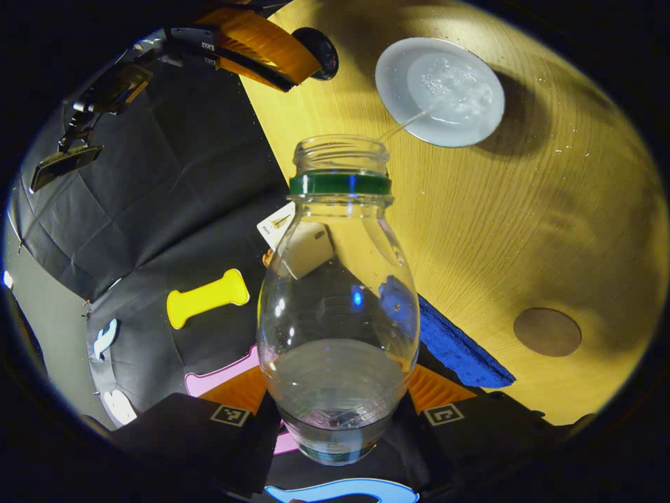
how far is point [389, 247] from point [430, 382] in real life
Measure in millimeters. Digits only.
80
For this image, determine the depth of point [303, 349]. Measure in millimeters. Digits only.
68
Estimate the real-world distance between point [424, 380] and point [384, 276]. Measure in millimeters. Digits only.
72
